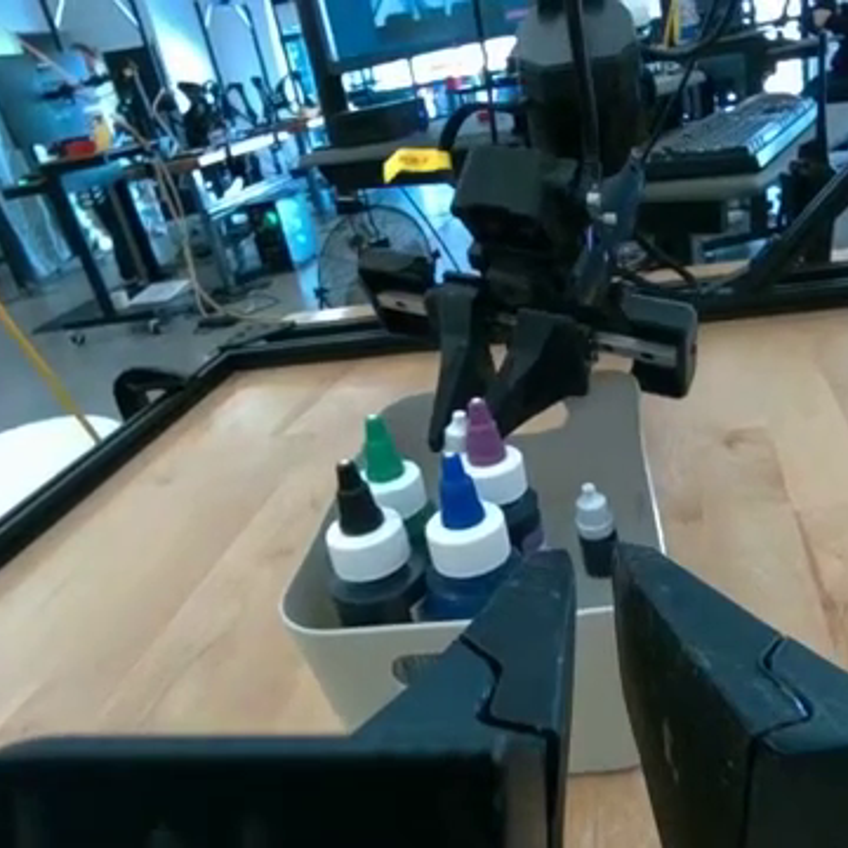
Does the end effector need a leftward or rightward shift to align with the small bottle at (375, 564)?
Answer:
Left, that's it.
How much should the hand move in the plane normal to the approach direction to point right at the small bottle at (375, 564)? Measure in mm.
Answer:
Move 59 mm left and 77 mm down.
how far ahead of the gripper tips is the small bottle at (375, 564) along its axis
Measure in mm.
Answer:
Around 136 mm to go.
